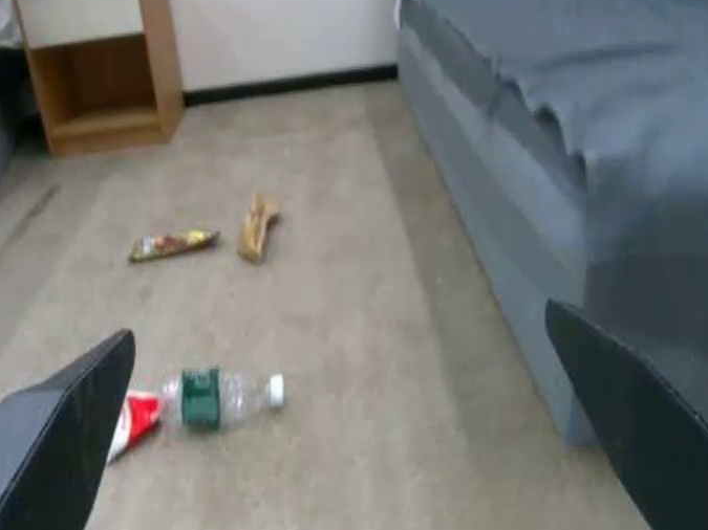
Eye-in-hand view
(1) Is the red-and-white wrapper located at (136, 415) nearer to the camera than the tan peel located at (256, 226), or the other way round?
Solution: red-and-white wrapper
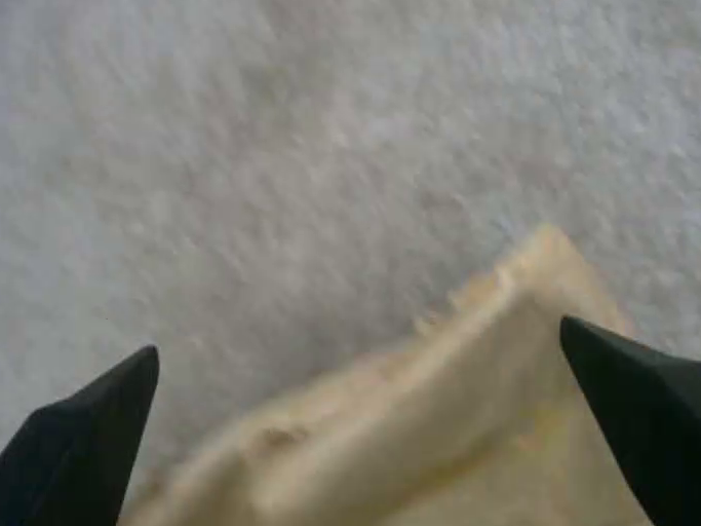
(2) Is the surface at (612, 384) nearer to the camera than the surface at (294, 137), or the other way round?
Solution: surface at (612, 384)
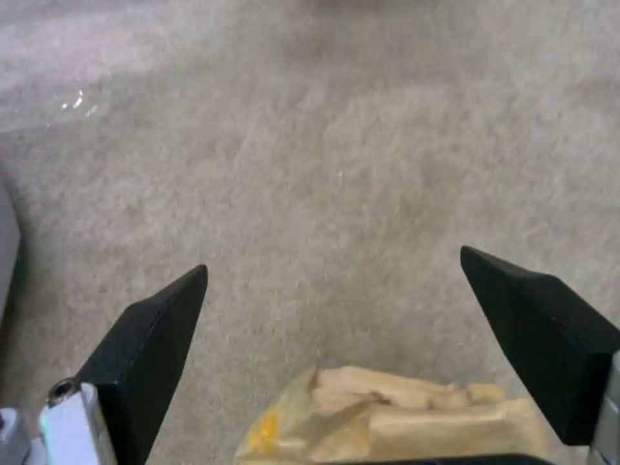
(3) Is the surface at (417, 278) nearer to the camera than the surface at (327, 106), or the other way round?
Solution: surface at (417, 278)
